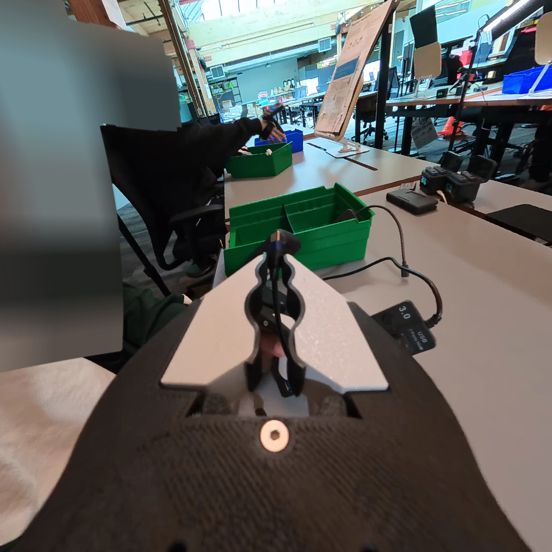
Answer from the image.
**camera to pixel (205, 280) distance pls
[m]**
The depth is 1.65 m.

**how far is it pixel (548, 363) to pixel (419, 30)
[m]**
Straight line: 2.85 m.

**camera to pixel (308, 307) distance pls
[m]**
That's 0.09 m.

**Say whether pixel (419, 30) is located less than 0.89 m from the camera that shot this. (yes/no)**
No

**Of pixel (422, 101) and pixel (548, 363), which sits deeper in the scene?**
Pixel (422, 101), by depth.

**Guess how far pixel (502, 144) is from the lens. [m]**
It's roughly 1.84 m from the lens.

